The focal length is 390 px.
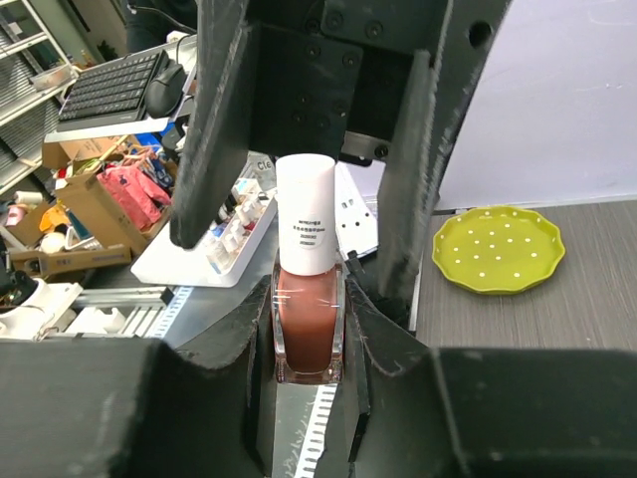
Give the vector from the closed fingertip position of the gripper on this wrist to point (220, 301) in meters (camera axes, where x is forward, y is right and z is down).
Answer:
(0.606, -0.190, 0.104)

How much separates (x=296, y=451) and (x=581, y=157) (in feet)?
2.168

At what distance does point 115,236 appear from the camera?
249.7 cm

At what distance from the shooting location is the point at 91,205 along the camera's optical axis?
235.3 cm

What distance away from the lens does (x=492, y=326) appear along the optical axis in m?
0.542

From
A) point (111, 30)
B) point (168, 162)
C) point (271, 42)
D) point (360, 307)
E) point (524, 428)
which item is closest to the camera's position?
point (524, 428)

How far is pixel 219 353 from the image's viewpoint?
0.240ft

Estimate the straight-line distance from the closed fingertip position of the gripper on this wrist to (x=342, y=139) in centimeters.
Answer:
6.2

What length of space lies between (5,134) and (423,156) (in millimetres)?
4044

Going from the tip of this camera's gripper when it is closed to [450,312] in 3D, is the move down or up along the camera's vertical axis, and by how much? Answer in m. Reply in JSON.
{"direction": "down", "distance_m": 0.092}

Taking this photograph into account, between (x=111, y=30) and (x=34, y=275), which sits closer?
(x=34, y=275)

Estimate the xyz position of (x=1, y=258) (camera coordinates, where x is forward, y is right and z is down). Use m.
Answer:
(0.802, -0.662, 0.041)

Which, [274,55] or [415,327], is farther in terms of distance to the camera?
[415,327]

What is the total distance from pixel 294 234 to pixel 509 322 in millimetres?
527

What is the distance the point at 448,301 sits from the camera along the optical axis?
1.958 ft

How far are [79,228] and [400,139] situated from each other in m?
3.032

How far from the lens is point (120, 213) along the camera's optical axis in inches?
97.04

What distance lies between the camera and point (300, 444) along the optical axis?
50.3 cm

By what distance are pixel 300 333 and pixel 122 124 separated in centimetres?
68.4

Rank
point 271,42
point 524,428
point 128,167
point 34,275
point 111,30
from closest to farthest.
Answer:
point 524,428, point 271,42, point 34,275, point 128,167, point 111,30

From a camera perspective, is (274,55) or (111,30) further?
(111,30)

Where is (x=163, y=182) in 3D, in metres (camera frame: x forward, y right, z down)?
(2.914, -1.172, -0.418)

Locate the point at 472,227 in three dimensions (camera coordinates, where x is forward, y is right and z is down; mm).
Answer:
(685, 268, -19)

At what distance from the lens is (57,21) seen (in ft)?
12.634

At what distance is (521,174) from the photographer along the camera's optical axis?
722 mm

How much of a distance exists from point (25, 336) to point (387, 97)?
0.917 metres

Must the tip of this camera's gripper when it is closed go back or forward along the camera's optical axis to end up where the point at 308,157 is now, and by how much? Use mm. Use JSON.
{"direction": "back", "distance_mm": 47}
